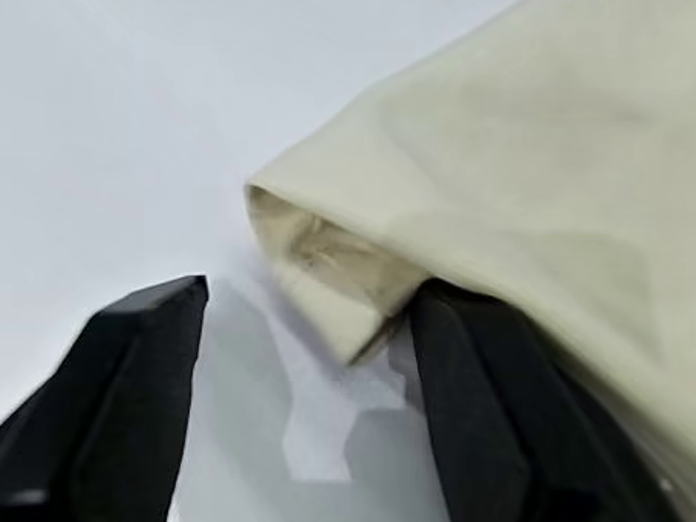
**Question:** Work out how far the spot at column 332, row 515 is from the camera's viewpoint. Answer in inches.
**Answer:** 3.5 in

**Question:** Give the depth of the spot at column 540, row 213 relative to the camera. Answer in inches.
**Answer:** 3.9 in

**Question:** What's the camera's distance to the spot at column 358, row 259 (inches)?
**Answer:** 3.6 in

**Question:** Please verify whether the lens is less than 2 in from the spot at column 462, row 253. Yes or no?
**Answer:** No

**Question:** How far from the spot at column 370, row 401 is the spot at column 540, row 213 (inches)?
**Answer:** 2.1 in

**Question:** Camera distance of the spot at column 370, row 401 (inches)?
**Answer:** 3.8 in

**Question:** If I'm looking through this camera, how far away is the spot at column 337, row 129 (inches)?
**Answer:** 4.0 in

